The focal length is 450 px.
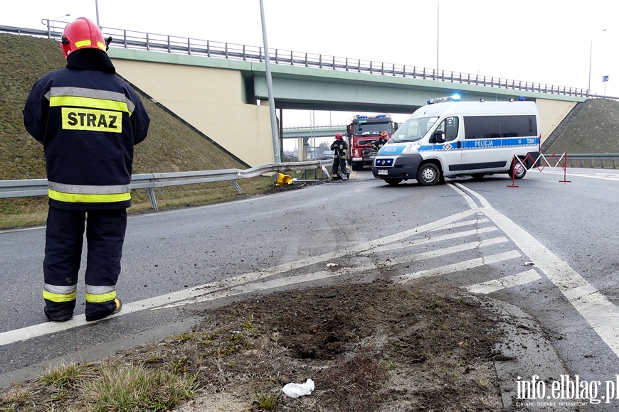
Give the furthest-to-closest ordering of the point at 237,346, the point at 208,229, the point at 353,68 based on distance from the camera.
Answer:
the point at 353,68
the point at 208,229
the point at 237,346

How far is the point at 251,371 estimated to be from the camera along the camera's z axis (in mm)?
2527

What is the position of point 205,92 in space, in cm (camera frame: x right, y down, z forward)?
(-642, -699, 2774)

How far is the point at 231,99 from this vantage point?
28.6 m

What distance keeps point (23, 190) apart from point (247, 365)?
9.33 meters

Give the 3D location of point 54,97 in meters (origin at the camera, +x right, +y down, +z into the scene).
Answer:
(-1.91, -0.81, 3.37)

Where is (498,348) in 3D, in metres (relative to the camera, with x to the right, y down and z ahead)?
(1.14, 0.86, 2.73)

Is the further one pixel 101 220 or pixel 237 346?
pixel 101 220

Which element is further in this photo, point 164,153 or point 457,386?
point 164,153

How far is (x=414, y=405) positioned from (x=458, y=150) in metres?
14.0

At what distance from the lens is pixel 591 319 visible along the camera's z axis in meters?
3.26

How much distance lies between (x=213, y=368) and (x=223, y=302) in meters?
1.28

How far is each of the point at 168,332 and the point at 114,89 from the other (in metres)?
1.95

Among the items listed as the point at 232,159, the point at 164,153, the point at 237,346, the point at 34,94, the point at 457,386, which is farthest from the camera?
the point at 232,159

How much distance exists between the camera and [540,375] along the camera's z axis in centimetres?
244

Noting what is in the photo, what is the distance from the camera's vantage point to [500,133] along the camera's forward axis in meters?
15.9

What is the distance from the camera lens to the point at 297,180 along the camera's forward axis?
1923cm

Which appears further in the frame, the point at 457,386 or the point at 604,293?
the point at 604,293

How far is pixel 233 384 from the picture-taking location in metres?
2.39

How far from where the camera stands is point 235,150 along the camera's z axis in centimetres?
2861

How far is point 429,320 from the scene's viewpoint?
315 centimetres

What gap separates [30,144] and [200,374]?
1722 cm

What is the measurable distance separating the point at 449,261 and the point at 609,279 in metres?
1.51
